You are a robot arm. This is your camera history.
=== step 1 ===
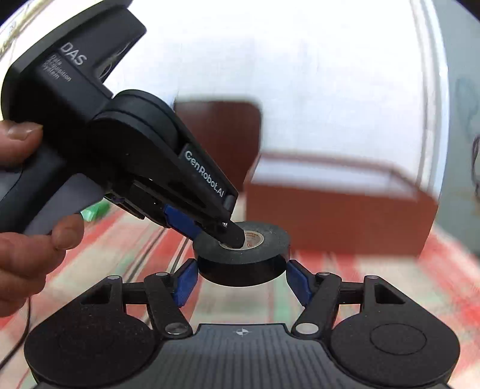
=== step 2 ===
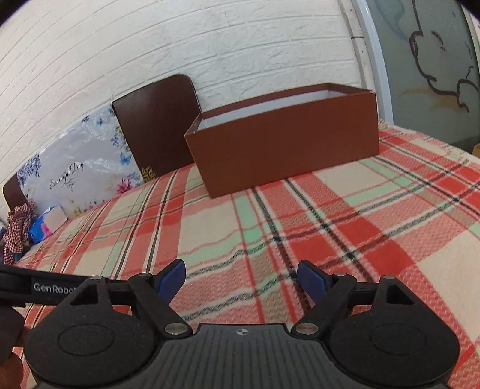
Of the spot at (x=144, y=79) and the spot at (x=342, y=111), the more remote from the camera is the spot at (x=144, y=79).
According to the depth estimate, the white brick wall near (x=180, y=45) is 42.7 centimetres from the camera.
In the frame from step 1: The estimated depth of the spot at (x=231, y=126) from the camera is 49.6 centimetres.
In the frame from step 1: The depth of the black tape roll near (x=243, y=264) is 12.1 centimetres.
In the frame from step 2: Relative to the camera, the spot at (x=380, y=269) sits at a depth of 13.7 centimetres.
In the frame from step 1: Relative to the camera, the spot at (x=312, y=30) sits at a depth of 41.1 centimetres.
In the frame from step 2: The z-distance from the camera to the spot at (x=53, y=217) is 49.6 centimetres.
